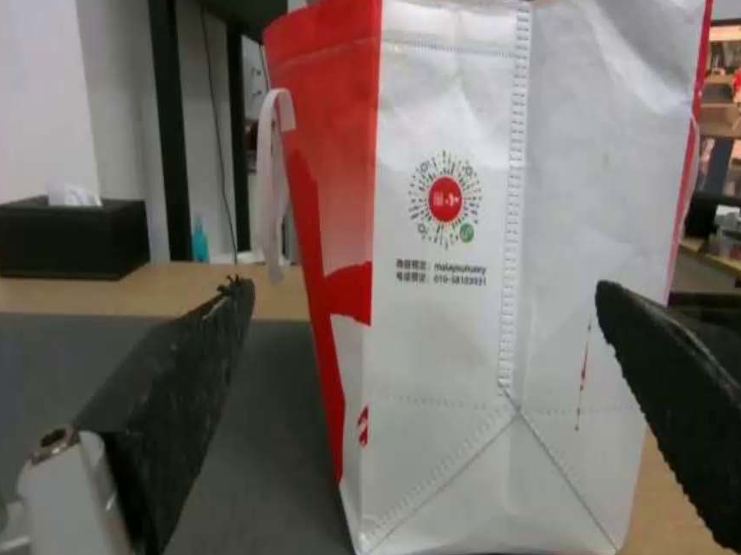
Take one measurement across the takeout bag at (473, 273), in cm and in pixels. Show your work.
Physical size ≈ 25.3 cm
Endpoints: (304, 270), (671, 277)
Apparent size = √((671 - 304)² + (277 - 270)²) = 367 px
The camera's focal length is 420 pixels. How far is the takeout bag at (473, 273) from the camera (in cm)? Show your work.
Depth = focal length · physical size / apparent size = 420 · 25.3 / 367 = 29.0 cm
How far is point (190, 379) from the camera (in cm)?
8.7
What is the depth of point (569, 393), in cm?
27.8
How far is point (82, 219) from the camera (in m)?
0.72
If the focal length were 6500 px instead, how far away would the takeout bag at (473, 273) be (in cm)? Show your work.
Depth = focal length · physical size / apparent size = 6500 · 25.3 / 367 = 448.1 cm
